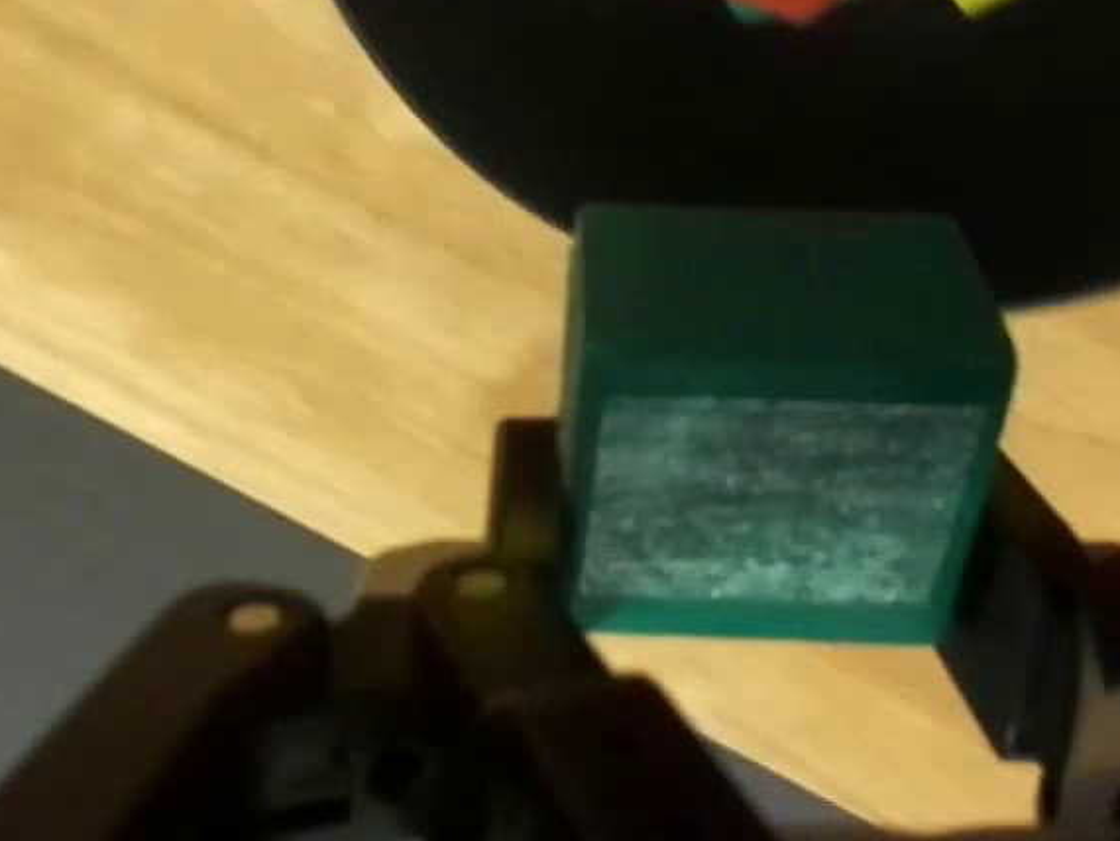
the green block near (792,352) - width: 0.041 m
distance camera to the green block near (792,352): 0.132 m
